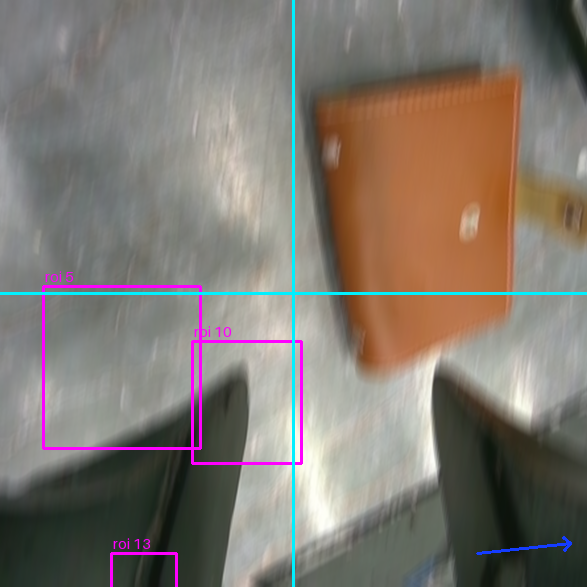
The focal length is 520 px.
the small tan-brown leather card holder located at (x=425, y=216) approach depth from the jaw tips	7.1 cm
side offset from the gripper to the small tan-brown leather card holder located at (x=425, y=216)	right 3.2 cm
